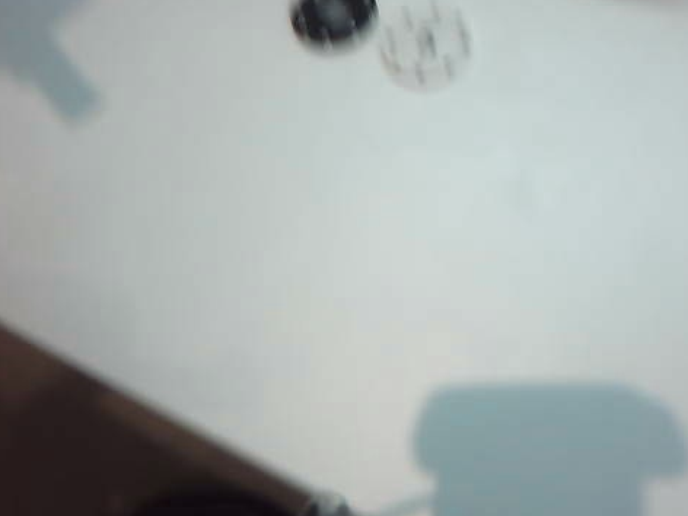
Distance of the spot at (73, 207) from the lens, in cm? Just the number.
29.6
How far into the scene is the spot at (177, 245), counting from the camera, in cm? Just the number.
27.9
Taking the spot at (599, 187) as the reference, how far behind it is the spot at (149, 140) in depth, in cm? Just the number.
5.1
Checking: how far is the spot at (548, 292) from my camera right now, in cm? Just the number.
23.9
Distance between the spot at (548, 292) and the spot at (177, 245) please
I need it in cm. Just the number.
15.0
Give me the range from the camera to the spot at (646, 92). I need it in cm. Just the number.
25.7
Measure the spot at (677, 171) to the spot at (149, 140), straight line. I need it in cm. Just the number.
22.0
